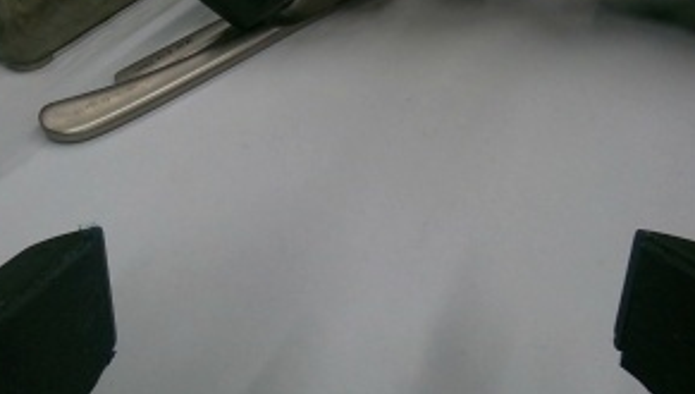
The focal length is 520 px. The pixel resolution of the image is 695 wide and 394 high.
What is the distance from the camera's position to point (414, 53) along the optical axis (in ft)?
0.80

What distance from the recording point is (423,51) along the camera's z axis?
0.807ft

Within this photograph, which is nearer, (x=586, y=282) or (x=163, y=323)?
(x=163, y=323)

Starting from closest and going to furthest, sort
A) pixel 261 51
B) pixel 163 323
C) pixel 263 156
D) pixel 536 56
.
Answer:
pixel 163 323, pixel 263 156, pixel 261 51, pixel 536 56

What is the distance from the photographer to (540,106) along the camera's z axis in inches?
9.03

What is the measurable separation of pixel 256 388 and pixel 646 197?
0.521 ft

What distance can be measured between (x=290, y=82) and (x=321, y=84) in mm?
13

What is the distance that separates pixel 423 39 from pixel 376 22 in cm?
2.5

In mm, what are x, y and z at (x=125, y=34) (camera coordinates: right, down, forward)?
(-99, -72, 227)

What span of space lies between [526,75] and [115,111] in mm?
178

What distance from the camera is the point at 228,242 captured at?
0.16 metres

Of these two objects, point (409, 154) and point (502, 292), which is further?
point (409, 154)

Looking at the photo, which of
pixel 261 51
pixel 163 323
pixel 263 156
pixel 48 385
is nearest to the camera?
pixel 48 385

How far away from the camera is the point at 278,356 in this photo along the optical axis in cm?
14.0

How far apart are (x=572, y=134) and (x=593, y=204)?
3.7cm

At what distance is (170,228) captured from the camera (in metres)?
0.16

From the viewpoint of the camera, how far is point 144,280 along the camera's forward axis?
15.0 centimetres

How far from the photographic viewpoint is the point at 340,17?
256 mm

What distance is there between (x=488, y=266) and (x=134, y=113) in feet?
0.46

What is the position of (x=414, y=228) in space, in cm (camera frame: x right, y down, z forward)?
(2.2, 1.1, 17.6)

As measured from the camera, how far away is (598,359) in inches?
6.03

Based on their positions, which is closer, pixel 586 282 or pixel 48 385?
pixel 48 385

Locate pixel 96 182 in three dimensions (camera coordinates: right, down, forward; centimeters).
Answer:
(-8.5, -0.5, 17.1)
